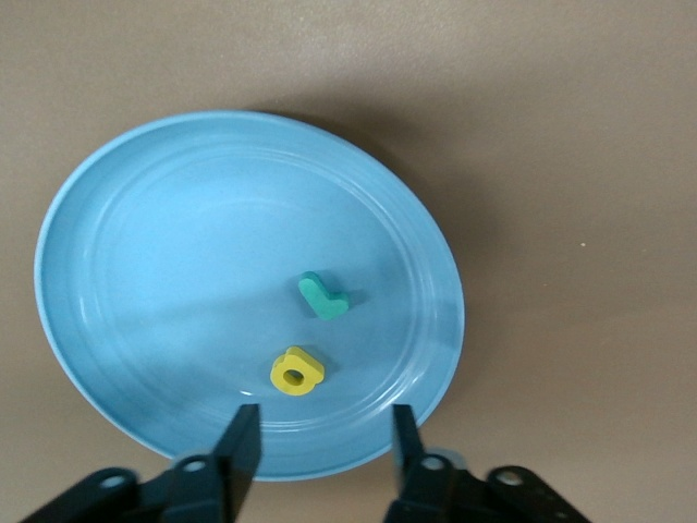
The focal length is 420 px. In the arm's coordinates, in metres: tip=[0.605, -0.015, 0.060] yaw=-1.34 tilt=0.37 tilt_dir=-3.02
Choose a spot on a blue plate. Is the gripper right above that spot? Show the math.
Blue plate: at (142, 282)
Spot straight below the gripper: (336, 335)
Gap right in the image ~ -0.096 m
Gap up in the image ~ 0.031 m
Image right, in the arm's axes = (cos(yaw), sin(yaw)) = (cos(-1.34), sin(-1.34)) = (0.229, -0.973)
Image up, in the arm's axes = (-sin(yaw), cos(yaw)) = (0.973, 0.229)
Move = gap right * image right + gap up * image up = -0.096 * (0.229, -0.973) + 0.031 * (0.973, 0.229) = (0.008, 0.101) m
New position = tip + move = (0.605, -0.015) + (0.008, 0.101) = (0.613, 0.086) m
Length of the move = sqrt(0.008**2 + 0.101**2) = 0.101 m
Lined up (within 0.02 m)? 0.101 >= 0.02, so no
